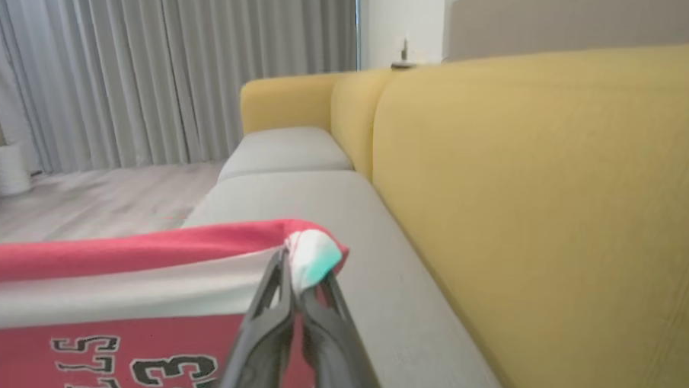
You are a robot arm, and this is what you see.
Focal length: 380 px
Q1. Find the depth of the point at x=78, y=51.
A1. About 116.6 inches.

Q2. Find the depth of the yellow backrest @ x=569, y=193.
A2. About 16.1 inches.

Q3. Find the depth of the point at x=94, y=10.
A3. About 114.6 inches.

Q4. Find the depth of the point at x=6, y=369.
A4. About 4.9 inches.

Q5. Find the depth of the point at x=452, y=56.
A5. About 58.3 inches.

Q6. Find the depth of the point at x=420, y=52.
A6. About 69.9 inches.

